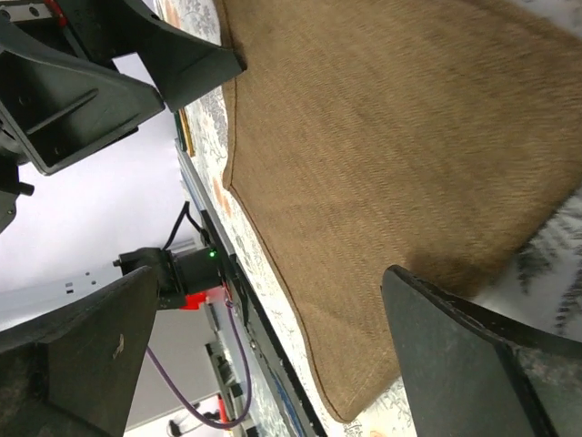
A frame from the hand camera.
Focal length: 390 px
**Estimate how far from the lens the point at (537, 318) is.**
The depth is 113 millimetres.

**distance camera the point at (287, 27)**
About 201 millimetres.

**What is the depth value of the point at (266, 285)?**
The camera is 398 millimetres from the point at (266, 285).

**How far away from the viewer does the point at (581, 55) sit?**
It's 85 millimetres away.

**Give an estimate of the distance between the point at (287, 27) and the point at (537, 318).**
About 169 millimetres.

